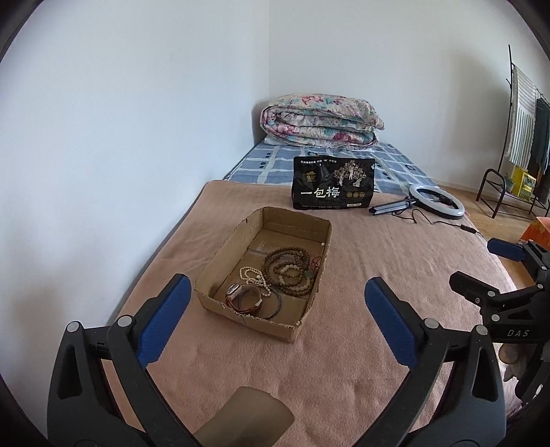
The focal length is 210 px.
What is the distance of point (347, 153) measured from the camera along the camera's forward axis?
1.125 meters

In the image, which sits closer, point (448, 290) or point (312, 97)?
point (448, 290)

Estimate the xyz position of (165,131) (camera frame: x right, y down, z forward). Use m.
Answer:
(-0.267, -0.207, 0.436)

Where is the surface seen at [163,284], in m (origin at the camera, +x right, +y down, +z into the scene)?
(-0.218, 0.131, 0.354)

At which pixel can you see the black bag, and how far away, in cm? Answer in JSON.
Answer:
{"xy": [332, 184], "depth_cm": 56.6}

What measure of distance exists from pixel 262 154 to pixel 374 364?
40.51 inches

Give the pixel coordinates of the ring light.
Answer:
(436, 205)

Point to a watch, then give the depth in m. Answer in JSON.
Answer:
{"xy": [244, 297], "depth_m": 0.339}

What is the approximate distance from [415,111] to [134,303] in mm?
2060

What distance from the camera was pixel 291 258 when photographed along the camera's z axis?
0.423 meters

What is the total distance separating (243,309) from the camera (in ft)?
0.974

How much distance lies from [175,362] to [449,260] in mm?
618

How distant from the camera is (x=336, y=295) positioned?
34.9 cm

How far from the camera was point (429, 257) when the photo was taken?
414 millimetres

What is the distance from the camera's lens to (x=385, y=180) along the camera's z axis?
0.834 metres

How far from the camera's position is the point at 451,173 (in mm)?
1528

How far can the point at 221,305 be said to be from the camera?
26.4 centimetres

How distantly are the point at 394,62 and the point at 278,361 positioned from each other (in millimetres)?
1954

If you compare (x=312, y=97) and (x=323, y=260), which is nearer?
(x=323, y=260)

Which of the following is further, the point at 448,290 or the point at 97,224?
the point at 448,290
